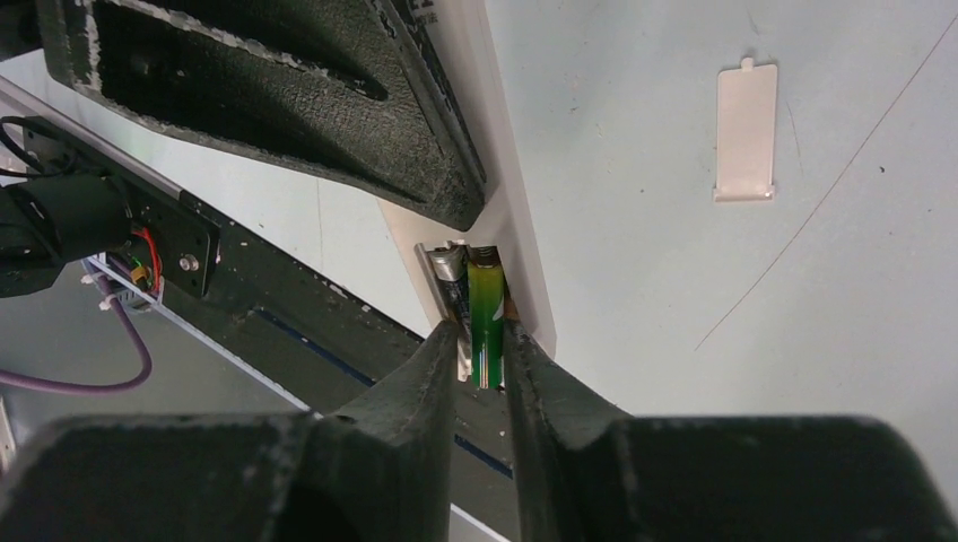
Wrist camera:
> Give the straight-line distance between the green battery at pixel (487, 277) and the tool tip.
Approx. 0.022m
